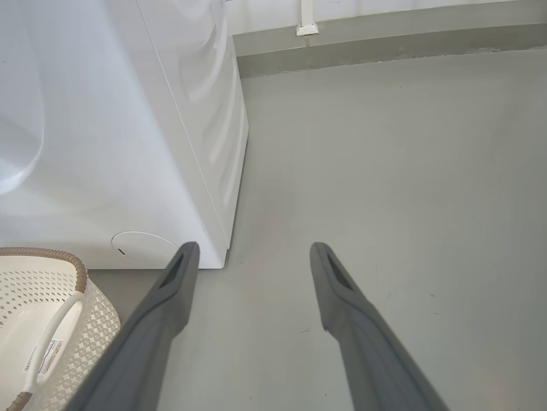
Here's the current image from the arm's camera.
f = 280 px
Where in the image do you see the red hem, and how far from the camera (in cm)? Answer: I can't find the red hem in this picture.
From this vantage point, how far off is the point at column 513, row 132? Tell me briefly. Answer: Looks like 60.6 cm.
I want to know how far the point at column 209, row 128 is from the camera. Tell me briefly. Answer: 37.0 cm.
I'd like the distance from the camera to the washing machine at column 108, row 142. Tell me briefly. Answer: 24.8 cm from the camera.
